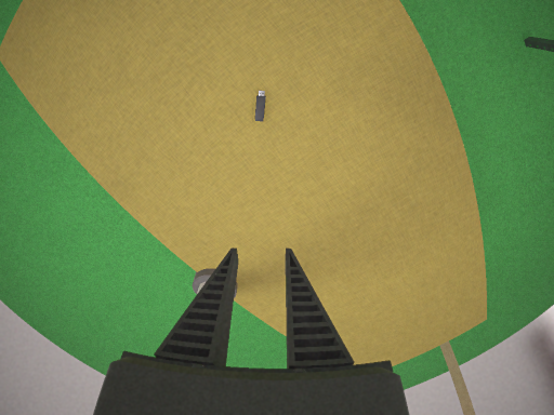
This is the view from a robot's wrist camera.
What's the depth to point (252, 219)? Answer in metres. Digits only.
0.425
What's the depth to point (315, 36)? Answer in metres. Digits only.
0.276
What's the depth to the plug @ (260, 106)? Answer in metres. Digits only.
0.321
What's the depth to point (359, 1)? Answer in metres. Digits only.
0.248
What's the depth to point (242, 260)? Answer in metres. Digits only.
0.476
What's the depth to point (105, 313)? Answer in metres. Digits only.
1.908
